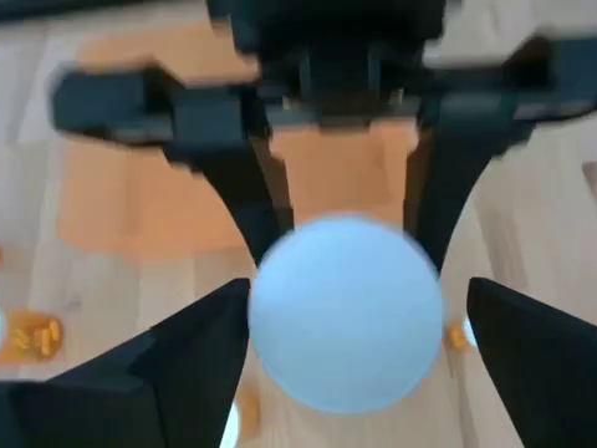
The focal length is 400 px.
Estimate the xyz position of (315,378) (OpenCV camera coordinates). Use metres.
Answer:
(0.004, 0.035, 0.090)

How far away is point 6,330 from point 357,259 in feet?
0.92

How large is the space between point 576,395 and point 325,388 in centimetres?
4.9

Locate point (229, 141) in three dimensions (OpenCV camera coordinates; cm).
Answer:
(-2.0, -2.4, 11.9)

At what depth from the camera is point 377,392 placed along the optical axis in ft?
0.29

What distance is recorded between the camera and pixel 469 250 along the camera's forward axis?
0.31 meters

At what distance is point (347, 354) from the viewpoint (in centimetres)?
8.9

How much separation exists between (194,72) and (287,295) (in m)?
0.34

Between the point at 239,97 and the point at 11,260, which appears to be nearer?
the point at 239,97

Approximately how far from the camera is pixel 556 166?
0.32 m

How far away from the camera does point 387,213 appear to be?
1.060 feet

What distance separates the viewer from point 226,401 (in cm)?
9.0

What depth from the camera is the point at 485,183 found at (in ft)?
1.06

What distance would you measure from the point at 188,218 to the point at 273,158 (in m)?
0.22

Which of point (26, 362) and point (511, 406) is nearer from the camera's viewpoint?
point (511, 406)

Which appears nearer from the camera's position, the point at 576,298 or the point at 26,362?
the point at 576,298

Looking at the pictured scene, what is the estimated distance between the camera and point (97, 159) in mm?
332

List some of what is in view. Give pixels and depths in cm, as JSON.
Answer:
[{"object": "white cap", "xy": [345, 326], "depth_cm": 9.0}]
